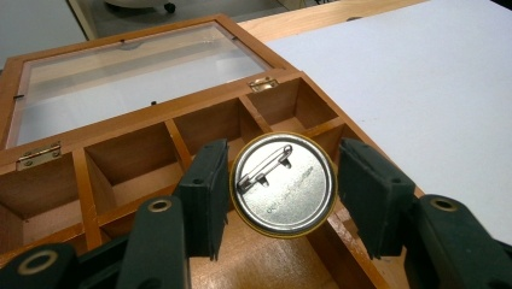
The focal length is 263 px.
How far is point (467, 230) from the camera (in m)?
0.05
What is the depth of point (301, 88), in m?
0.25
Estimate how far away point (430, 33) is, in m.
0.40
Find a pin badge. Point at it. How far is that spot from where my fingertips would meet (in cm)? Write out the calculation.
Where the fingertips would meet: at (278, 162), depth ≈ 11.4 cm
Pin badge: at (281, 184), depth ≈ 9.4 cm
Forward = object depth − fingertip depth = 9.4 − 11.4 = -2.0 cm
Right of the fingertips ≈ 0.0 cm
Down from the fingertips ≈ 0.7 cm
Straight-line distance = √(forward² + right² + down²) = √((-2.0)² + 0.0² + 0.7²) = 2.1 cm
